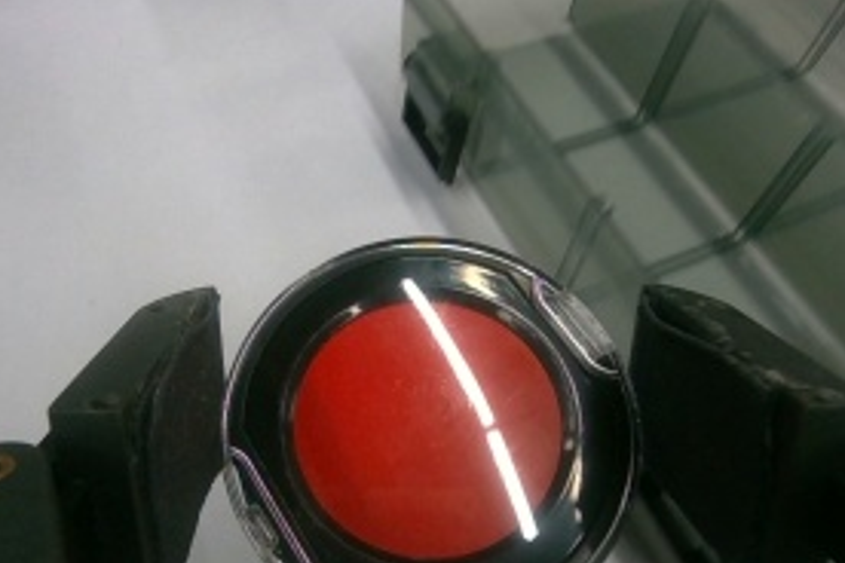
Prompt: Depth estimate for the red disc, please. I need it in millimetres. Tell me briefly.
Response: 89 millimetres, roughly.

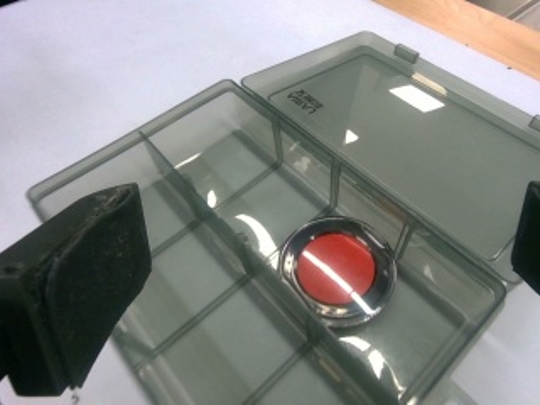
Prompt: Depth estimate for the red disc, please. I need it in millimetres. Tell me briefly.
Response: 194 millimetres, roughly.

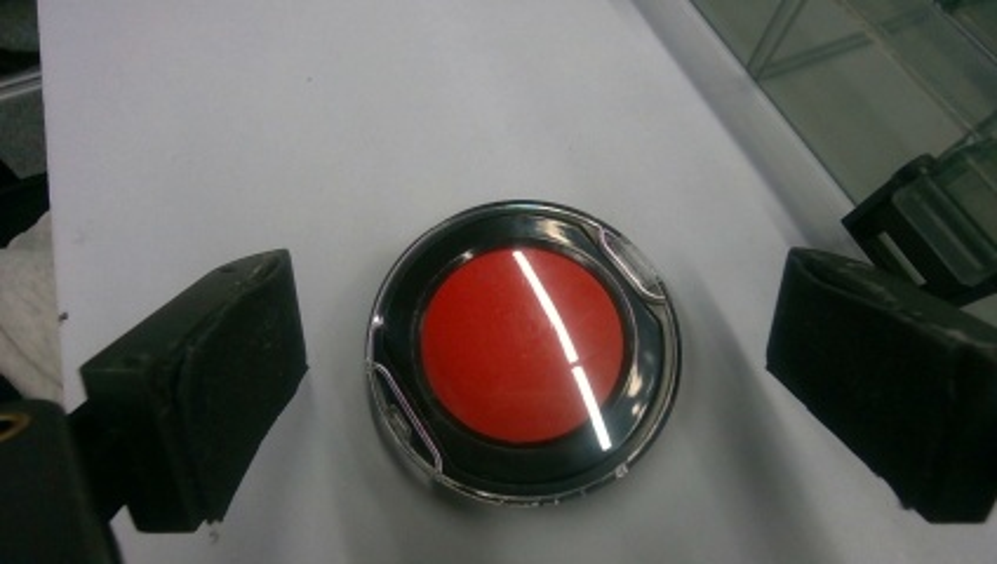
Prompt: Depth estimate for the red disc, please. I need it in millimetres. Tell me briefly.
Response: 103 millimetres, roughly.

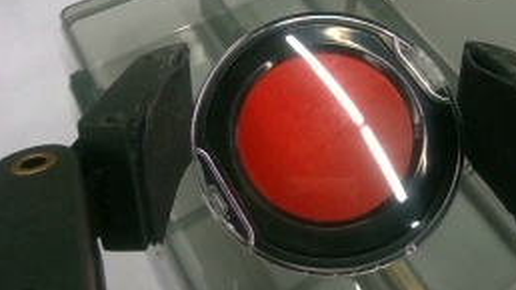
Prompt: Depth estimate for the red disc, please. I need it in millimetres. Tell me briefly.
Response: 88 millimetres, roughly.

